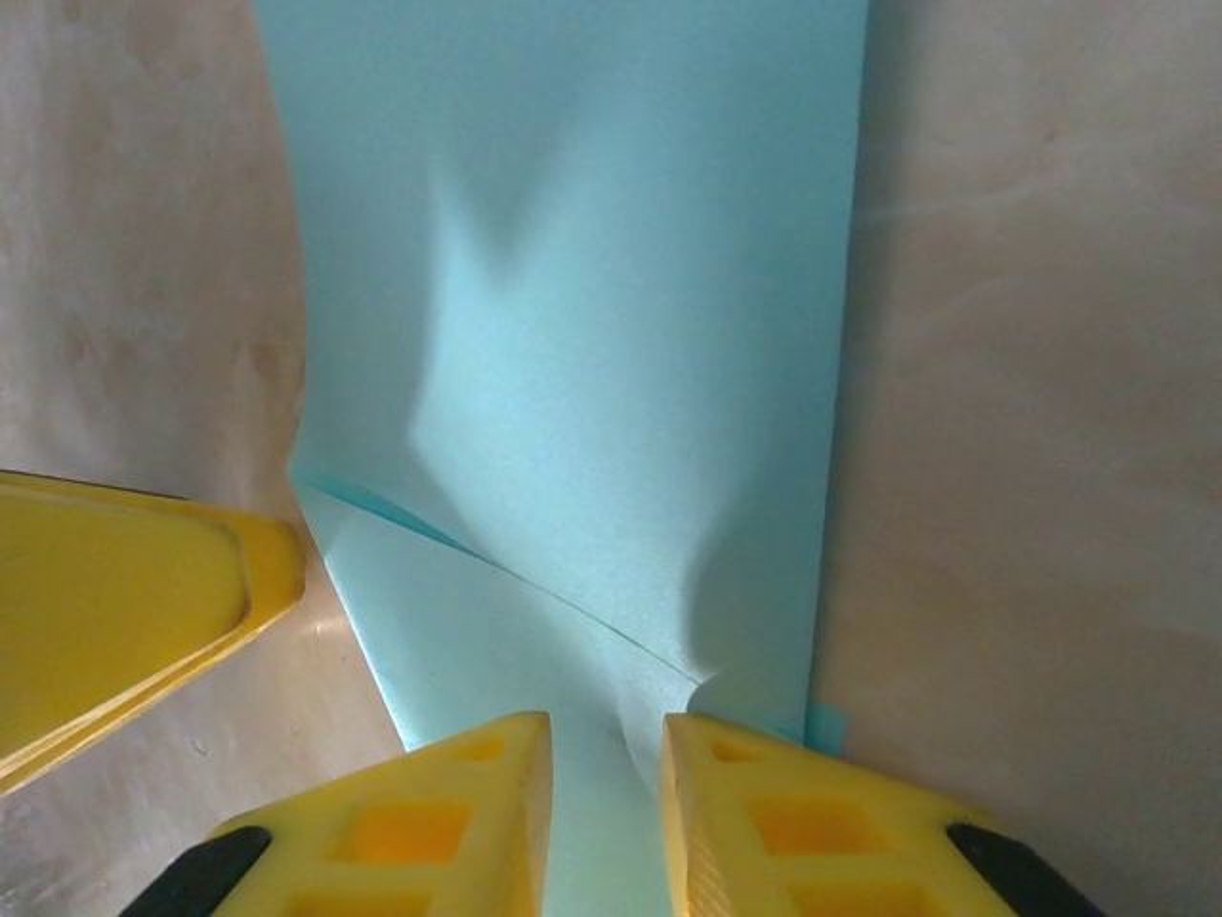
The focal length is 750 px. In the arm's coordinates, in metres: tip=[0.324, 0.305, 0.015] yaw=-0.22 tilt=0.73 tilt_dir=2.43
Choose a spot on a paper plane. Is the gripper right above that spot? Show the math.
Paper plane: pixel (573, 287)
Where the gripper would land: (641, 734)
Error right in the image ~ -0.010 m
Error up in the image ~ 0.057 m
Image right, in the arm's axes = (cos(yaw), sin(yaw)) = (cos(-0.22), sin(-0.22)) = (0.976, -0.218)
Image up, in the arm's axes = (-sin(yaw), cos(yaw)) = (0.218, 0.976)
Move = error right * image right + error up * image up = -0.010 * (0.976, -0.218) + 0.057 * (0.218, 0.976) = (0.003, 0.058) m
New position = tip + move = (0.324, 0.305) + (0.003, 0.058) = (0.327, 0.363) m
Distance to move = sqrt(0.003**2 + 0.058**2) = 0.058 m
Lined up (within 0.02 m)? 0.058 >= 0.02, so no
